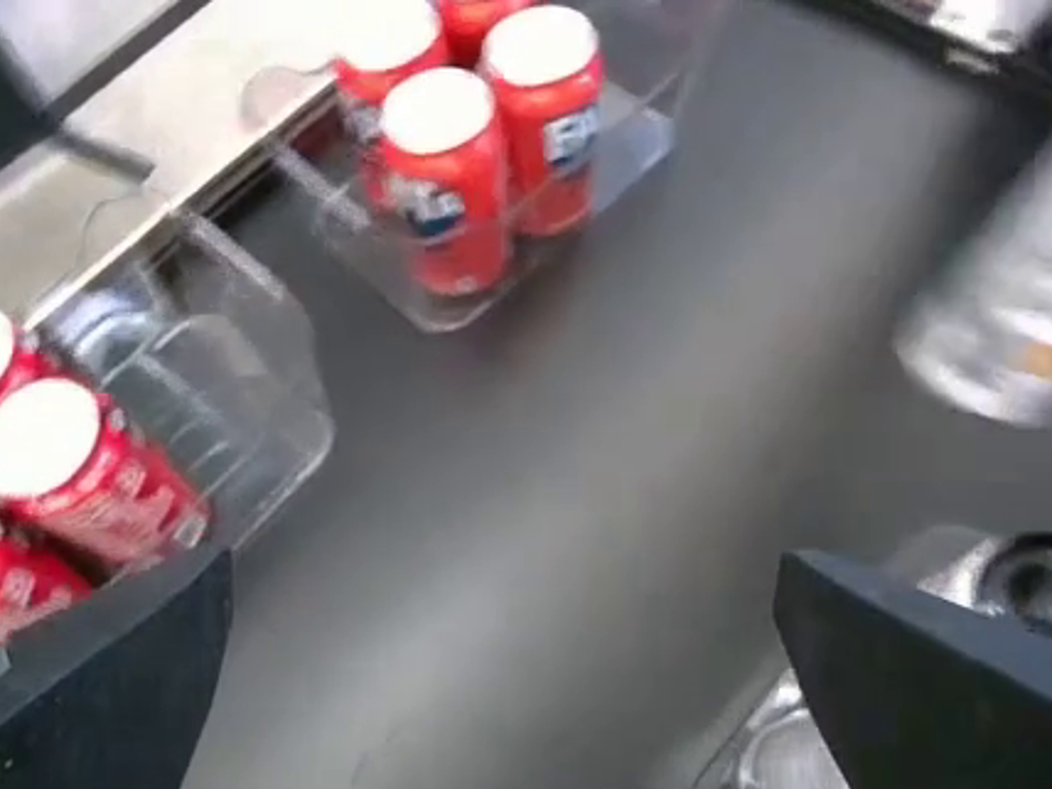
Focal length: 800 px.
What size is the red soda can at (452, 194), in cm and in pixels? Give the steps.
Physical span: about 12.5 cm
Endpoints: (428, 73), (472, 290)
Span in the image = sqrt((472 - 428)^2 + (290 - 73)^2) = 221 px
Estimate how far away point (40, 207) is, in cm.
172.4
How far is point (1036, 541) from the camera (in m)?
0.256
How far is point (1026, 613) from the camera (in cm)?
25.1
